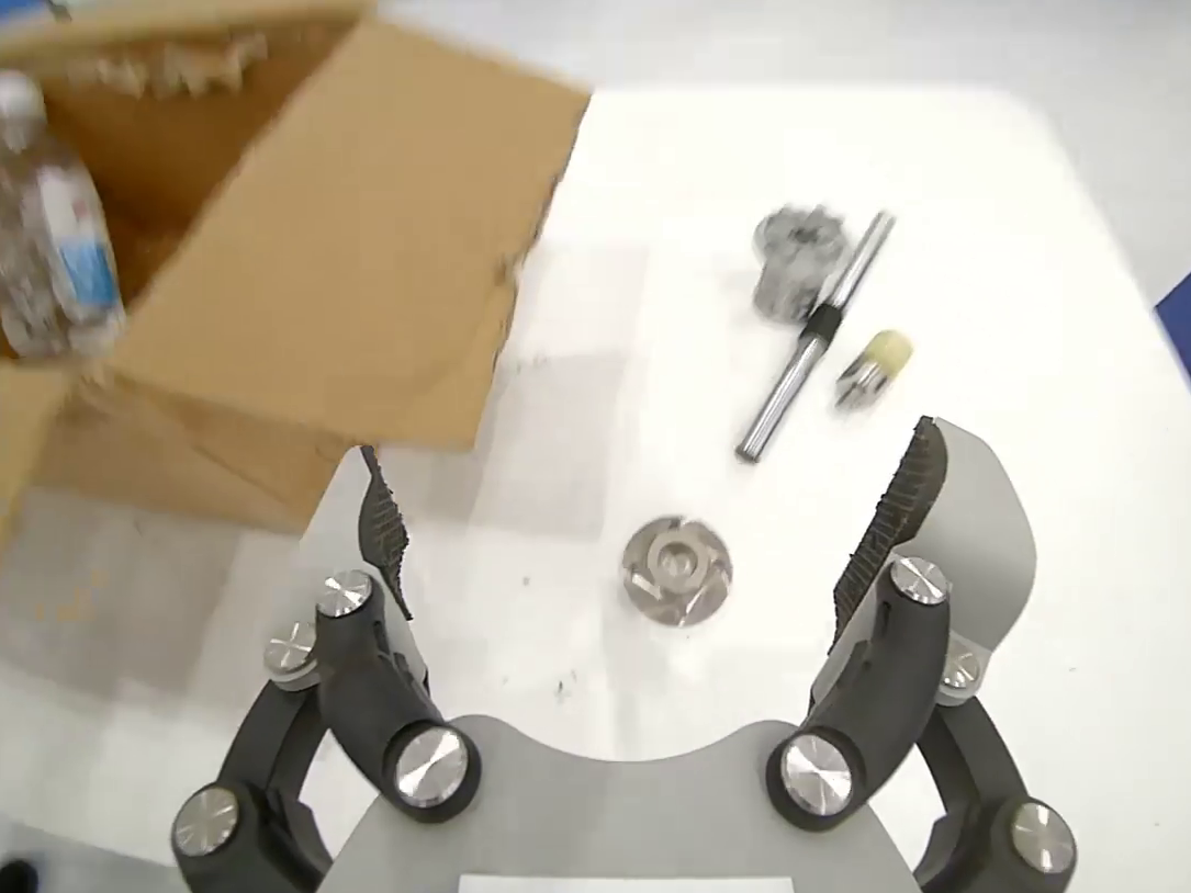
(1) Tell me how wide the round metal disc at x=677, y=571 is.
A: 109 millimetres B: 57 millimetres
Solution: B
(2) depth from camera for the round metal disc at x=677, y=571
A: 551 millimetres B: 387 millimetres C: 271 millimetres
Solution: C
(3) What is the distance between the camera and the steel rod at x=813, y=338?
A: 565 millimetres B: 1000 millimetres C: 319 millimetres D: 180 millimetres
Solution: C
